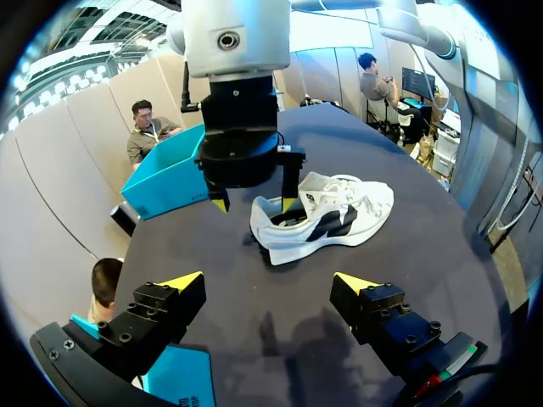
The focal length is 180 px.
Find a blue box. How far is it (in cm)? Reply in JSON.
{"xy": [166, 182], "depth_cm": 44.4}
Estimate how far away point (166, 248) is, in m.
0.406
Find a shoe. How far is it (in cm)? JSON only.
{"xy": [338, 209], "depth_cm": 26.8}
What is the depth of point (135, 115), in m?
1.159
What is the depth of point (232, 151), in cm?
12.9
